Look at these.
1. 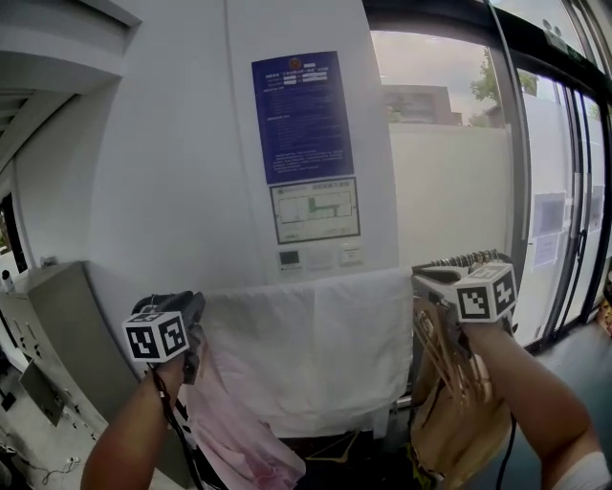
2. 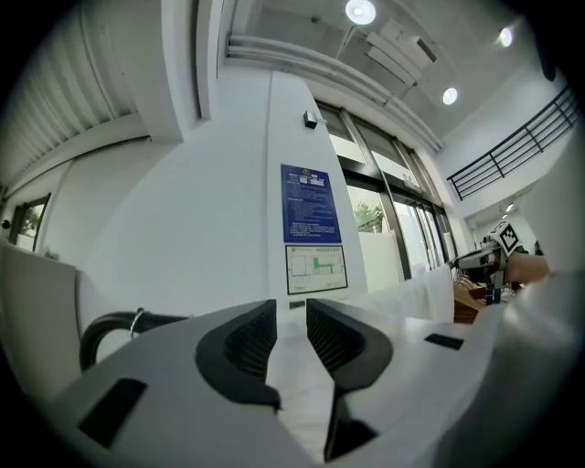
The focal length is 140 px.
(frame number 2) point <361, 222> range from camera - 132.7 cm.
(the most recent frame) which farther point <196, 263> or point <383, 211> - Point <383, 211>.
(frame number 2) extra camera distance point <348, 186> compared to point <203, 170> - 84.5 cm.
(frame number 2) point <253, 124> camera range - 79.7 cm.
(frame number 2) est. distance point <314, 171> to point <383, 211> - 119.7 cm.
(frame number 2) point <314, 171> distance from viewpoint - 78.1 cm.
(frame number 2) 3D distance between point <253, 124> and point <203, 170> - 51.6 cm.
